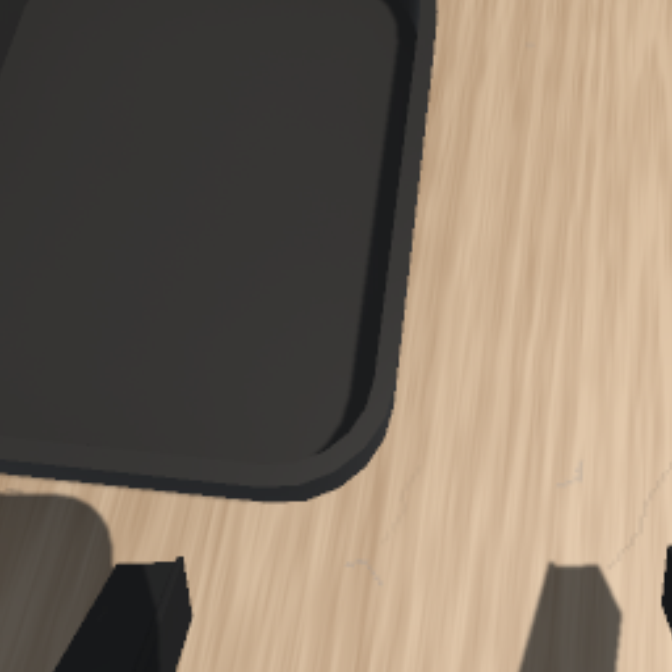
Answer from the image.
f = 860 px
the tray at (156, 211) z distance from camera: 14.5 cm
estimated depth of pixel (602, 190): 14.6 cm
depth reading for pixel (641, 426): 13.2 cm
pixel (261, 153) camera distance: 14.8 cm
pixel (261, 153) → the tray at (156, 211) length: 2.0 cm
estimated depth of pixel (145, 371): 13.6 cm
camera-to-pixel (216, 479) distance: 12.0 cm
